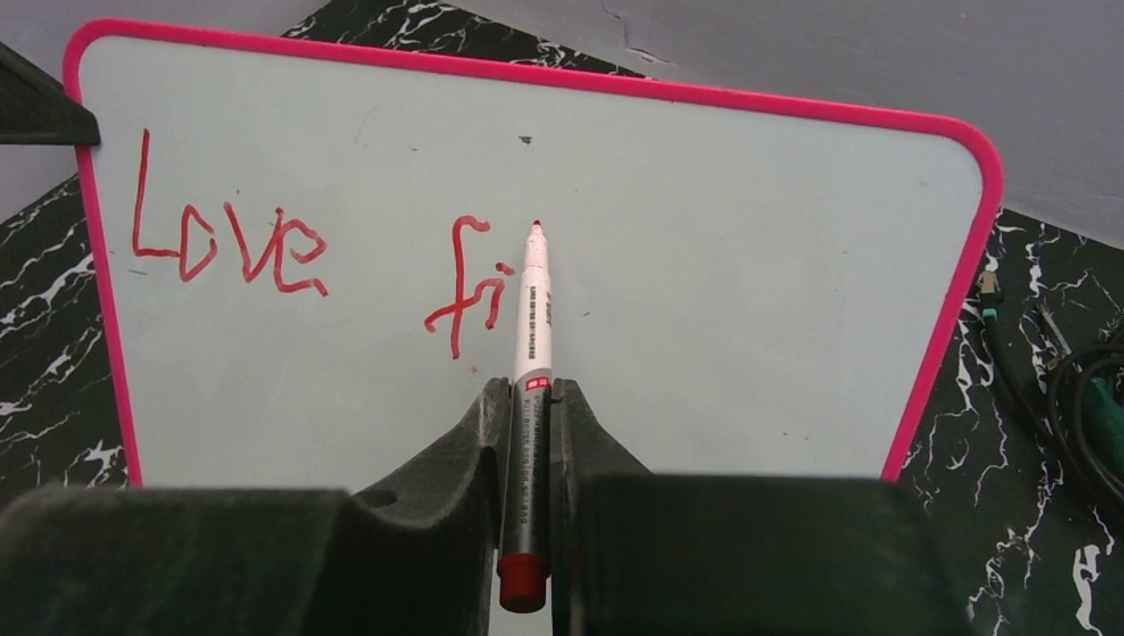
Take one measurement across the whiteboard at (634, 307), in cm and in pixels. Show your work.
Physical span ~ 35.0 cm
Edges: (93, 247), (947, 342)
Span in pixels = sqrt((947 - 93)**2 + (342 - 247)**2) = 859 px
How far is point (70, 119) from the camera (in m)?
0.223
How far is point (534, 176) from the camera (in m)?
0.210
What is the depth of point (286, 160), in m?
0.223
